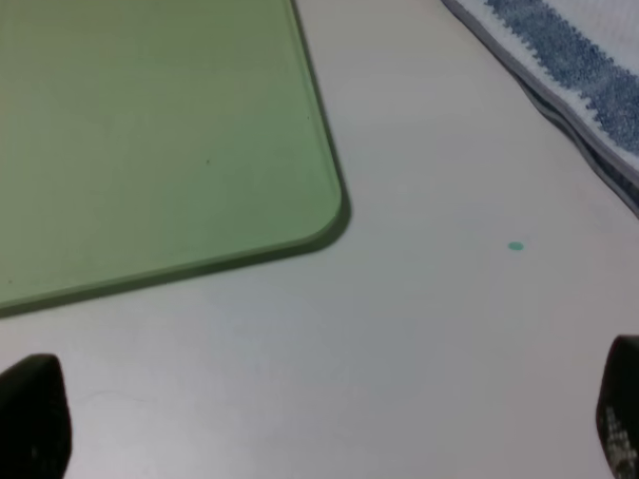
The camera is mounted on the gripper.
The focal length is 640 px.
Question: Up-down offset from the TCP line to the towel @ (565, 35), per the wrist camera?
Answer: It's 2.5 cm up.

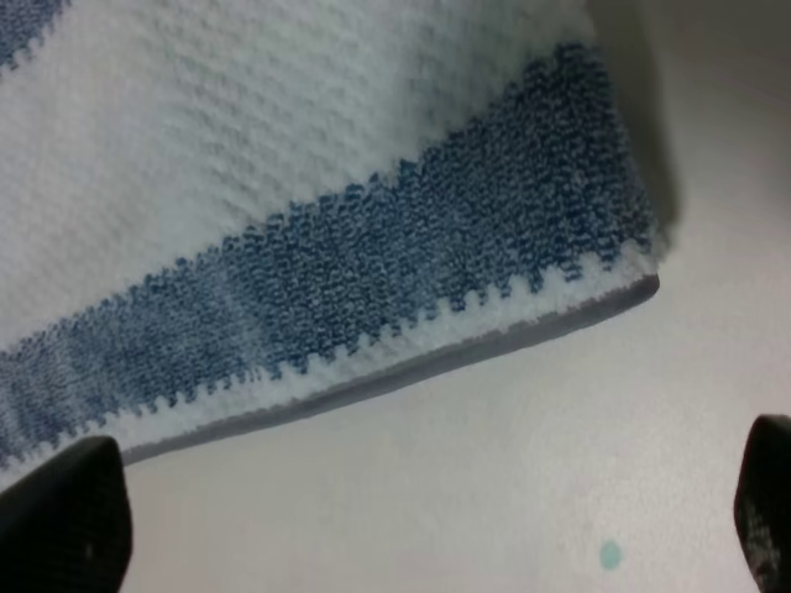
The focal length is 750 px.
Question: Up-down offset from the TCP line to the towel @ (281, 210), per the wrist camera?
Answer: It's 1.3 cm up.

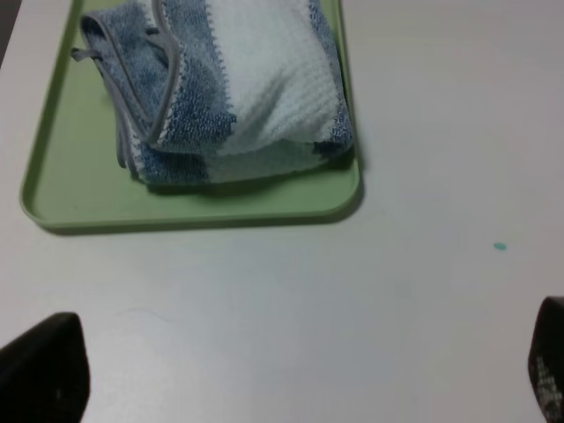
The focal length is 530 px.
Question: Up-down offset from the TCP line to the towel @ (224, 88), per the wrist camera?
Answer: It's 1.0 cm up.

